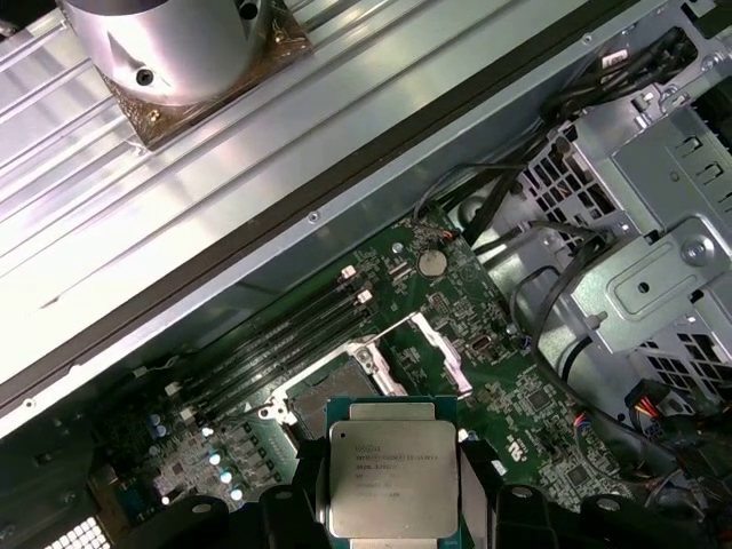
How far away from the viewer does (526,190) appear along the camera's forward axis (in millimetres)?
342

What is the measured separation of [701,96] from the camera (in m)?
0.252

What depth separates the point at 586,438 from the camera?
1.043 ft

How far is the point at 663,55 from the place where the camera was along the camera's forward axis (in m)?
0.223

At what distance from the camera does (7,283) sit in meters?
0.356

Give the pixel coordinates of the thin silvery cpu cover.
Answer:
(443, 345)

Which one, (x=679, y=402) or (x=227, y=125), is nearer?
(x=679, y=402)

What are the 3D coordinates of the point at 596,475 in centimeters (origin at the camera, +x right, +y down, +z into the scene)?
(16.2, 13.7, 31.5)

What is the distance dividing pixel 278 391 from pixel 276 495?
0.227 m

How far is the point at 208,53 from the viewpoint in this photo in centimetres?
32.5

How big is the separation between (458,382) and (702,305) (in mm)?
151

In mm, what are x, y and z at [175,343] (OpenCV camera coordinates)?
(-124, 41, 292)

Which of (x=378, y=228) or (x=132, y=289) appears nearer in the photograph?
(x=378, y=228)

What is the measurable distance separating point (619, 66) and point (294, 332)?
256 mm

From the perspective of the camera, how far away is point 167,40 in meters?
0.303

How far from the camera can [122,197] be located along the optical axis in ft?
1.186

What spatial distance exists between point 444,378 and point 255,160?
0.730 ft

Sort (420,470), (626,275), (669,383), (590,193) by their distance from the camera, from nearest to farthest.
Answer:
1. (420,470)
2. (626,275)
3. (590,193)
4. (669,383)
